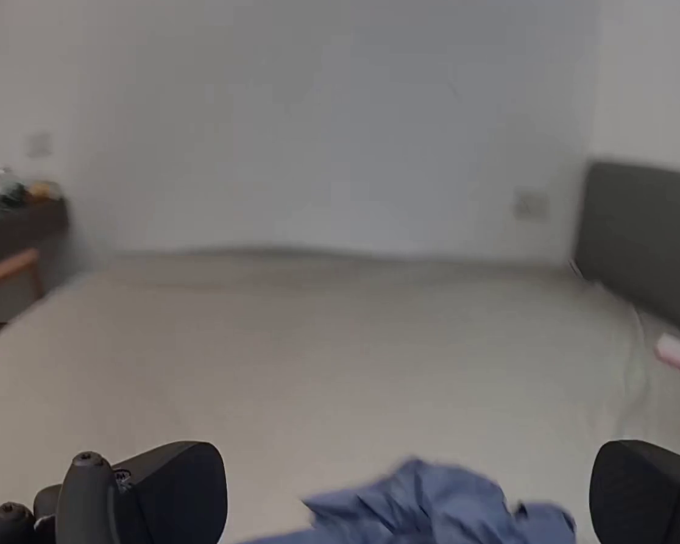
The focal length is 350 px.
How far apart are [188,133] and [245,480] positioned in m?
1.201

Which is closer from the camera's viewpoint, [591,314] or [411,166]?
[591,314]

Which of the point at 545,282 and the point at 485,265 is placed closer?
the point at 545,282

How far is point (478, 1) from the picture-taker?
101.2 centimetres

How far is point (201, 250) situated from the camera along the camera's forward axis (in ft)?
4.355

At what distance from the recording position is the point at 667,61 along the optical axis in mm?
698

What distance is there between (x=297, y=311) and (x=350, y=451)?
47.7 cm

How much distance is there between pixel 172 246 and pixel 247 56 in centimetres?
77.2

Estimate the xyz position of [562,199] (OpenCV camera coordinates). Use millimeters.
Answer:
(946, -327, 1261)

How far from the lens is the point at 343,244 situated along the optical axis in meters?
1.326

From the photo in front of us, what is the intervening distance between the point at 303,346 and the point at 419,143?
0.878m

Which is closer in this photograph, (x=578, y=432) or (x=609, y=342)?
(x=578, y=432)

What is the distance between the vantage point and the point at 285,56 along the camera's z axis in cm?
110.4

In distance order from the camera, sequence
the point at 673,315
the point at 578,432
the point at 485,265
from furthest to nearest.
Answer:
the point at 485,265
the point at 673,315
the point at 578,432

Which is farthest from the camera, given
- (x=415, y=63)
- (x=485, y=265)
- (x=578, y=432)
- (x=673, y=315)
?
(x=485, y=265)

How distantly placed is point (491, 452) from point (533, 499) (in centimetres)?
10.2

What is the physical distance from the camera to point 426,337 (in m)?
0.777

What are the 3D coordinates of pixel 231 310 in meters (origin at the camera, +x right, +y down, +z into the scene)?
(-0.283, 0.096, 0.873)

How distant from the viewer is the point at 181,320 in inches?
31.74

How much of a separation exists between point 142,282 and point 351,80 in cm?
98.6

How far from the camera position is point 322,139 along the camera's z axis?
120.3 centimetres

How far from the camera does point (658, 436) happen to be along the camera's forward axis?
1.277 ft

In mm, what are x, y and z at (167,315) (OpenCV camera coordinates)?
(-444, 105, 823)
